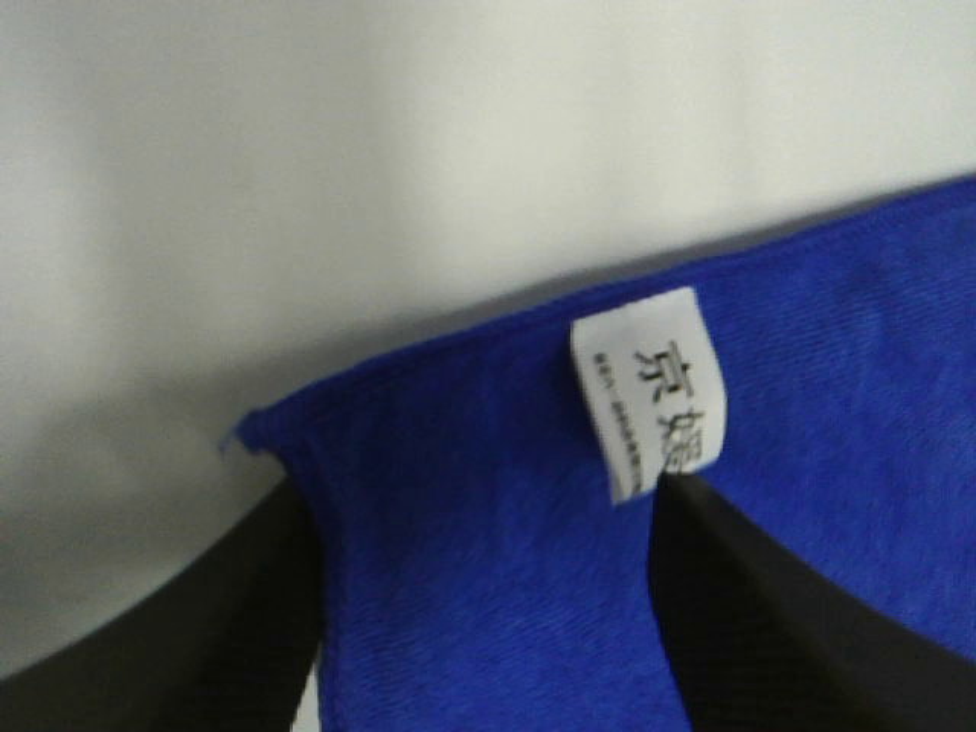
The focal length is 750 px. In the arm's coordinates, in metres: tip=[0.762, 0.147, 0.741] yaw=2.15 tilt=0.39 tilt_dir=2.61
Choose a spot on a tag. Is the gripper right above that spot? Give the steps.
Tag: pixel (653, 392)
Going straight down, the gripper lands at: (471, 515)
Error right in the picture ~ 0.029 m
Error up in the picture ~ 0.021 m
Picture right, in the arm's axes = (cos(yaw), sin(yaw)) = (cos(2.15), sin(2.15)) = (-0.547, 0.837)
Picture up, in the arm's axes = (-sin(yaw), cos(yaw)) = (-0.837, -0.547)
Move = error right * picture right + error up * picture up = 0.029 * (-0.547, 0.837) + 0.021 * (-0.837, -0.547) = (-0.033, 0.013) m
Target = tip + move = (0.762, 0.147) + (-0.033, 0.013) = (0.729, 0.160) m
Distance to move = sqrt((-0.033)**2 + 0.013**2) = 0.035 m
Lined up (within 0.02 m)? 0.035 >= 0.02, so no
